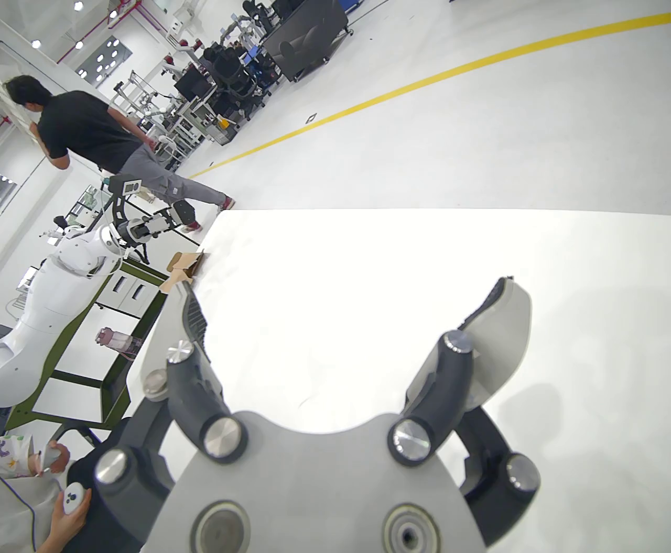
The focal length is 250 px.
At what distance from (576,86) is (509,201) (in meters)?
0.641

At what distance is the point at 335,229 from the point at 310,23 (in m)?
3.324

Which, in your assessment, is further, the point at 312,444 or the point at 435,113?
the point at 435,113

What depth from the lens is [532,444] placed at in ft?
0.564

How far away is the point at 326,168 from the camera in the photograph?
1819 millimetres

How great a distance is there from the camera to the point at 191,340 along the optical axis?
0.085m

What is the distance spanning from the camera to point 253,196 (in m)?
2.404

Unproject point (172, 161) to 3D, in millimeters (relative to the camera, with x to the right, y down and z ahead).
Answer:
(-2906, -1868, 4427)

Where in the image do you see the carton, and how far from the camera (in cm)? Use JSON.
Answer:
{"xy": [184, 264], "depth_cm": 71.7}

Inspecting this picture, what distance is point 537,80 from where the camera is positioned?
107.8cm

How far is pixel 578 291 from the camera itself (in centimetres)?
19.7

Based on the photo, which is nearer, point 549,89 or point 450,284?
point 450,284

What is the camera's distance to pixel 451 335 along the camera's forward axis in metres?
0.076

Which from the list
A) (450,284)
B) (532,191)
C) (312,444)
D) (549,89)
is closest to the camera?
(312,444)

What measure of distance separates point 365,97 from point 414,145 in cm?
98.3

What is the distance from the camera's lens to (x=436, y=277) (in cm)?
28.3

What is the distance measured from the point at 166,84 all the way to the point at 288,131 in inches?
167.73

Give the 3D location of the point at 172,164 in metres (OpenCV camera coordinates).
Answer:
(-2.914, -1.816, 4.443)
